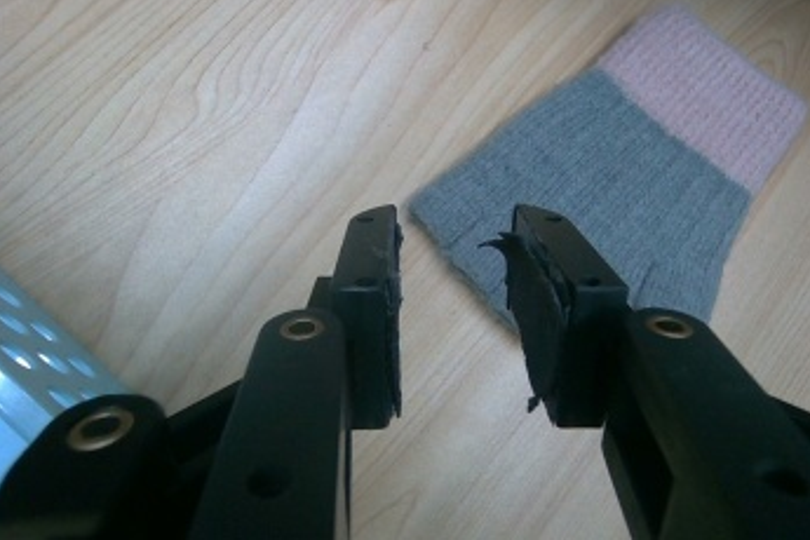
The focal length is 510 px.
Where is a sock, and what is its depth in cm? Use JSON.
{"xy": [642, 151], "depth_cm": 20.9}
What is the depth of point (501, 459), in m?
0.176
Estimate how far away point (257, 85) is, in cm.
19.8
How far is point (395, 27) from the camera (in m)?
0.214
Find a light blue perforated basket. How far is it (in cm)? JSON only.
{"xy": [10, 369], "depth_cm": 8.9}
